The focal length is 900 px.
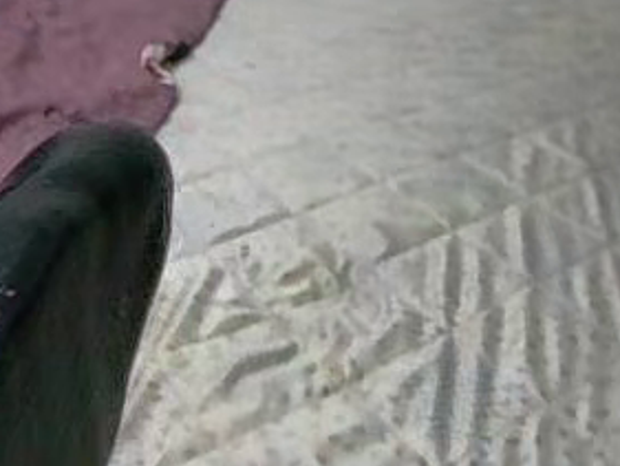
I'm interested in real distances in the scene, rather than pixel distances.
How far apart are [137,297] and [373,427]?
1.722 ft

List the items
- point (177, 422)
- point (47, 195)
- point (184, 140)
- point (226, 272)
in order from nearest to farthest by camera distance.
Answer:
point (47, 195) < point (177, 422) < point (226, 272) < point (184, 140)

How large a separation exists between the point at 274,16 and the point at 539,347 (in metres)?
0.659

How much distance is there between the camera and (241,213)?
0.801 metres

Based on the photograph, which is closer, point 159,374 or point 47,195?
point 47,195

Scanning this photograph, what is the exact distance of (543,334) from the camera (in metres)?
0.679

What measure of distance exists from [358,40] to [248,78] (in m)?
0.171

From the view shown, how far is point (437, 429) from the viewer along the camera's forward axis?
0.605m

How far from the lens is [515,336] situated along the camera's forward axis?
0.677 metres

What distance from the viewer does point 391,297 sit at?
71.2 cm

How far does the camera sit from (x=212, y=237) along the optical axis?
2.539ft

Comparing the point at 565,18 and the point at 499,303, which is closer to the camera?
the point at 499,303

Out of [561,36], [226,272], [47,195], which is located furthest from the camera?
[561,36]

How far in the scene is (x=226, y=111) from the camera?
0.952m

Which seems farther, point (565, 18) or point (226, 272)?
point (565, 18)

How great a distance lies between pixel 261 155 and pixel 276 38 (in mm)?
282

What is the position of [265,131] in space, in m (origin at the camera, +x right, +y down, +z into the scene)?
(-0.044, -0.104, 0.919)

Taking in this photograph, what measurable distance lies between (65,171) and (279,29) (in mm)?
1070

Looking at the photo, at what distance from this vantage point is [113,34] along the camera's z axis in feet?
3.427

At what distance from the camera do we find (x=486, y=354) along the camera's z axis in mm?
661

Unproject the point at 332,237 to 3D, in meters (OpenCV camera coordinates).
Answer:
(0.019, 0.003, 0.776)

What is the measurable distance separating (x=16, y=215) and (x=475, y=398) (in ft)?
1.892

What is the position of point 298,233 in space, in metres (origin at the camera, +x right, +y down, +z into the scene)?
(-0.009, -0.001, 0.778)
